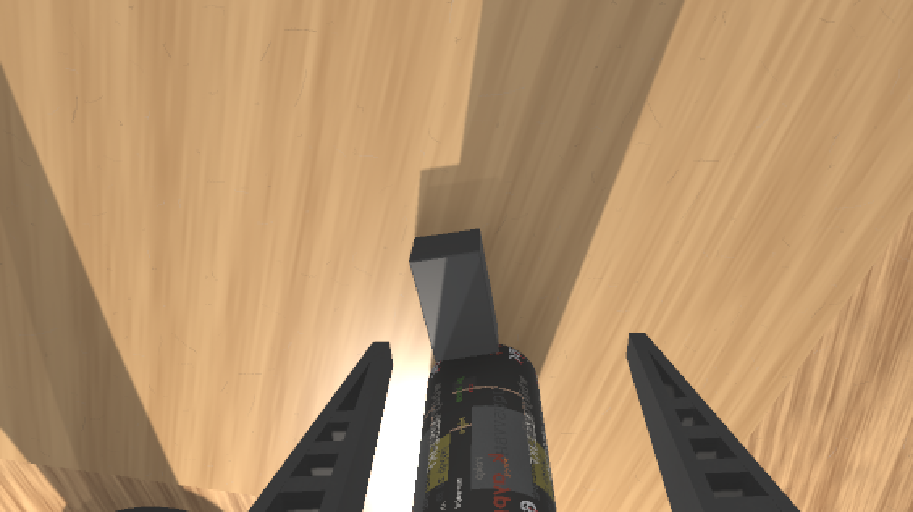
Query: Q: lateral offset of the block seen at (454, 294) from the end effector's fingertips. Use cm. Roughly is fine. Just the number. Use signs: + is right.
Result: -2
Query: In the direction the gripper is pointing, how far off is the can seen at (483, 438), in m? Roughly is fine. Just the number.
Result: 0.03
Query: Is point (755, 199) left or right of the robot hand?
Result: right
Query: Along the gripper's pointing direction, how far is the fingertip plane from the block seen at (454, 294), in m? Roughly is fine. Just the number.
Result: 0.07
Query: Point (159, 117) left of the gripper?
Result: yes
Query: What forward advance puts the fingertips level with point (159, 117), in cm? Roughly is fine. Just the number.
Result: 9
